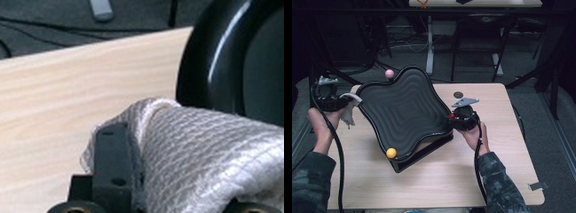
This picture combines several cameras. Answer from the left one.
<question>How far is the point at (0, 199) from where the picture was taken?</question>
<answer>12.7 in</answer>
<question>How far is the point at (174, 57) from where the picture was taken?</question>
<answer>17.6 in</answer>
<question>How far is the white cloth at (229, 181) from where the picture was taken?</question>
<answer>3.1 in</answer>
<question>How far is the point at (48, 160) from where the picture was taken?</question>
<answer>13.8 in</answer>
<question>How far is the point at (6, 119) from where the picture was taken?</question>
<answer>14.9 in</answer>
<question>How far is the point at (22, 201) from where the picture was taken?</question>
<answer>12.7 in</answer>
